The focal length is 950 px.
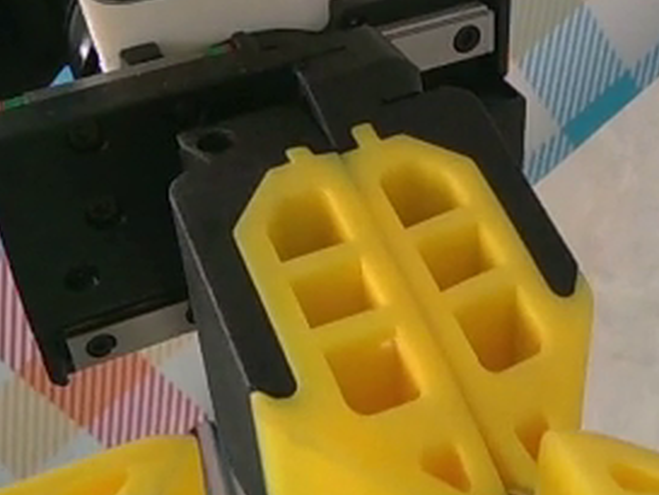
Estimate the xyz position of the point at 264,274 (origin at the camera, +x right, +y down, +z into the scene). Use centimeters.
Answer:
(-0.9, 0.3, 13.1)

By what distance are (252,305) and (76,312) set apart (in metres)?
0.06

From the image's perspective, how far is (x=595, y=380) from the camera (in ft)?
2.15

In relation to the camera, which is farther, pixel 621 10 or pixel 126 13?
pixel 621 10

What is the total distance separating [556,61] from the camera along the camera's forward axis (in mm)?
883

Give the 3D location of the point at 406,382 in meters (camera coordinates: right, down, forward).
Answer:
(0.010, 0.018, 0.130)

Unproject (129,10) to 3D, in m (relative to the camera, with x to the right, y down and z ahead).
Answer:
(-0.032, -0.037, 0.147)

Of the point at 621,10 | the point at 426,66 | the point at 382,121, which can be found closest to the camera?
the point at 382,121

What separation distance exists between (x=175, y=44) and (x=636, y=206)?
25.24 inches

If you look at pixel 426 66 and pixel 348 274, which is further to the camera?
pixel 426 66

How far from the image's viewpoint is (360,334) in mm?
128

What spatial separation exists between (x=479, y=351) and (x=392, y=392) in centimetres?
1.4

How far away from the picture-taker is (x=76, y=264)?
0.16m

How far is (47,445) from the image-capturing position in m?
0.90

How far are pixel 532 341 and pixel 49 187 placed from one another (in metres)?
0.08

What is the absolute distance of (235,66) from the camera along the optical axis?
153 mm

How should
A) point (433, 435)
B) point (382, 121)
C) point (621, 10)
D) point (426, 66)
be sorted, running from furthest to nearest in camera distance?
point (621, 10)
point (426, 66)
point (382, 121)
point (433, 435)

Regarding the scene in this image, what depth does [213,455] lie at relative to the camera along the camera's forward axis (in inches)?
34.57

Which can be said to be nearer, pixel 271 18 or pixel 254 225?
pixel 254 225

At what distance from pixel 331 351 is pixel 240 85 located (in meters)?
0.05

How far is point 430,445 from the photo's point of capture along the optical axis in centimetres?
12.2

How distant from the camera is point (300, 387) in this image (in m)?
0.12
